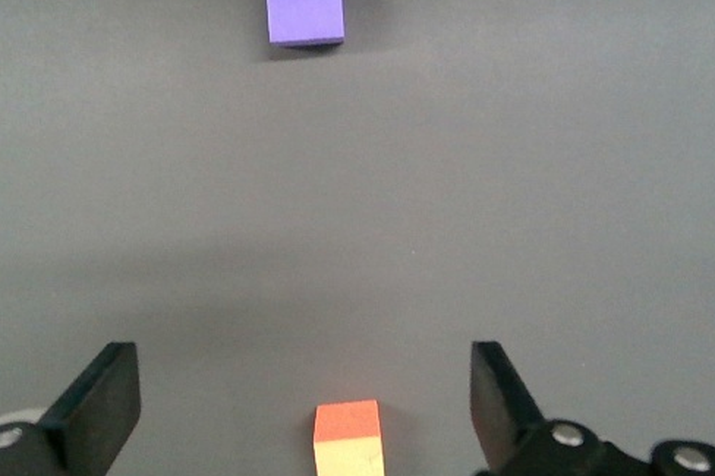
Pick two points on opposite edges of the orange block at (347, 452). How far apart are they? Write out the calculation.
Physical span: about 6.3 cm
Edges: (313, 456), (383, 449)
Apparent span = sqrt((383 - 313)^2 + (456 - 449)^2) = 70 px
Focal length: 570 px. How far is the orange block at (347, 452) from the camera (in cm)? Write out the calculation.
Depth = focal length * physical span / apparent span = 570 * 6.3 / 70 = 51.3 cm
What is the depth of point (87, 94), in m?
0.531
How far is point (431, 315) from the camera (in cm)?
54.7
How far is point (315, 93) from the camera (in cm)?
52.3
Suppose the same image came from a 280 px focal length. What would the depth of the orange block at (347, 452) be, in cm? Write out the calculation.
Depth = focal length * physical span / apparent span = 280 * 6.3 / 70 = 25.2 cm
